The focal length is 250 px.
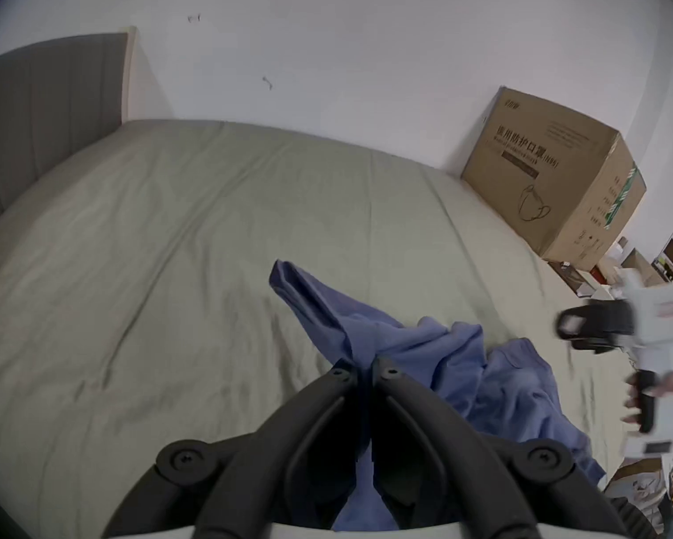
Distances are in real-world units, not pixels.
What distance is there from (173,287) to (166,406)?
13.6 cm

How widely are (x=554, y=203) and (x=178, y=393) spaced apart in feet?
3.199

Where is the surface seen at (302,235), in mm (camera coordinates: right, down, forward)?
(-52, -51, 380)

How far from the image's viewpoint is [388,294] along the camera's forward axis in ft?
1.092

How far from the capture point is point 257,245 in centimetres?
33.9

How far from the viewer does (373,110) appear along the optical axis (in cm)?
82.7

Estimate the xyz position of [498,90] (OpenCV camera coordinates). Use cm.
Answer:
(69.4, -78.7, 75.3)

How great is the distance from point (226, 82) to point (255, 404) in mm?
970

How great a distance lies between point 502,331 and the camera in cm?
32.9

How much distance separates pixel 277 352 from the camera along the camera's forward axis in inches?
9.30

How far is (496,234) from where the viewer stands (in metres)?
0.623

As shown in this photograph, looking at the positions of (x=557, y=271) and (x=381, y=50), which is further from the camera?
(x=381, y=50)

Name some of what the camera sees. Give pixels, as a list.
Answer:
- grey padded headboard (30, 116)
- blue short-sleeved shirt (466, 379)

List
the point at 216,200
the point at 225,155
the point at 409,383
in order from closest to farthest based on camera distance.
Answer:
the point at 409,383 < the point at 216,200 < the point at 225,155

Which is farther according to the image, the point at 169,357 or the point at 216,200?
the point at 216,200

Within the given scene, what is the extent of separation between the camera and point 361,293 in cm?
32.2

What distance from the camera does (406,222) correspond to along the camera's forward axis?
1.653 ft

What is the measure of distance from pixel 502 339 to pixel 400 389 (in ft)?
1.116
